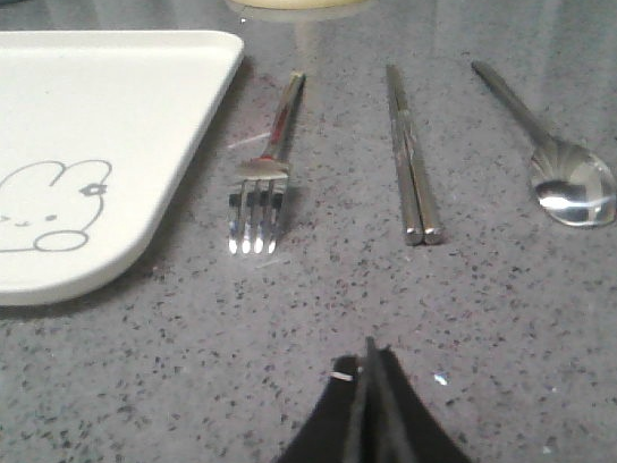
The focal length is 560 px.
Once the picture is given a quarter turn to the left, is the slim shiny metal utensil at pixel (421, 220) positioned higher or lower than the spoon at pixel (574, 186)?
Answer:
lower
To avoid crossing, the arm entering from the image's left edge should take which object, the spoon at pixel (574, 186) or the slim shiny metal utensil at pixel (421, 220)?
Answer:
the slim shiny metal utensil
